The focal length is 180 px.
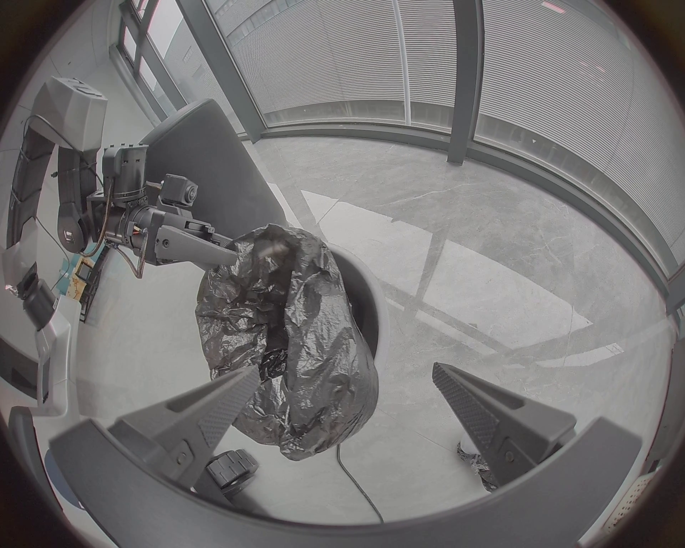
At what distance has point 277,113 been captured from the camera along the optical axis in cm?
103.8

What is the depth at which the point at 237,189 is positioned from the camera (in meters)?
0.322

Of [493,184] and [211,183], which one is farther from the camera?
[493,184]

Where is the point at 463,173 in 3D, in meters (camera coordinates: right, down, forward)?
(0.458, -0.377, 0.565)

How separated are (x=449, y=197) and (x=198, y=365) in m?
0.952

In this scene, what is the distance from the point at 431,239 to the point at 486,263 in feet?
0.518

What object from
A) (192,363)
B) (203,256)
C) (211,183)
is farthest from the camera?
(192,363)

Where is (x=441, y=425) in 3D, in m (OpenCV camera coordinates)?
(0.190, 0.289, 0.265)

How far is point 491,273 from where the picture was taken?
0.379 meters

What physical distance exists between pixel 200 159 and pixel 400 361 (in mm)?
543

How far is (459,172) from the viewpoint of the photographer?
1.882 ft

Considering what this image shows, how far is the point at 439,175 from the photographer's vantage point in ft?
1.922

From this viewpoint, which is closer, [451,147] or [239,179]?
[239,179]

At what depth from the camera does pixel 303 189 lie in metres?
0.711

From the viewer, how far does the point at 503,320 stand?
325 millimetres

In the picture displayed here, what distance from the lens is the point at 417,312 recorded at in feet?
1.288

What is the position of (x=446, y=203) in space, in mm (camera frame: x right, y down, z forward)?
(332, -225, 517)

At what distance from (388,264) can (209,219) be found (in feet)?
1.381

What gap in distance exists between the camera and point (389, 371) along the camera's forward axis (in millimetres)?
351

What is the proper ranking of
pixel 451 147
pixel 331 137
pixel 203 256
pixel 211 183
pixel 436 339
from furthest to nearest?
pixel 331 137
pixel 451 147
pixel 436 339
pixel 211 183
pixel 203 256

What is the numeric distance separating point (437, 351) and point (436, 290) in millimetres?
140

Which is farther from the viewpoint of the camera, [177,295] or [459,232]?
[177,295]

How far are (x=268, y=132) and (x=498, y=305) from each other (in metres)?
1.694
